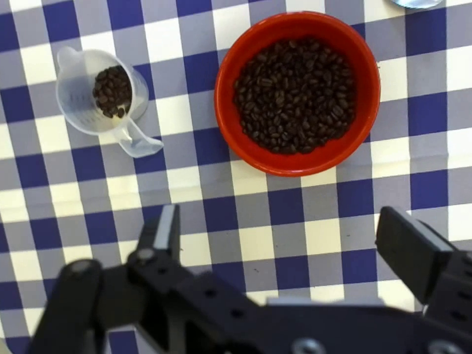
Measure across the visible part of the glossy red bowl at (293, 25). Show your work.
Physical span ≈ 16.0 cm
Edge pixels: (214, 94), (379, 94)
Span in pixels = 379 − 214 = 165 px
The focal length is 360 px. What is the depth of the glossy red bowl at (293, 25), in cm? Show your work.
Distance from the camera = focal length × physical span ÷ span in pixels = 360 × 16.0 ÷ 165 = 34.9 cm
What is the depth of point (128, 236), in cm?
47.2
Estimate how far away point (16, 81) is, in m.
0.455
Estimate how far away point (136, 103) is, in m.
0.394
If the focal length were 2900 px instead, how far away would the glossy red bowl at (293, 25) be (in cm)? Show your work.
Distance from the camera = focal length × physical span ÷ span in pixels = 2900 × 16.0 ÷ 165 = 281.2 cm
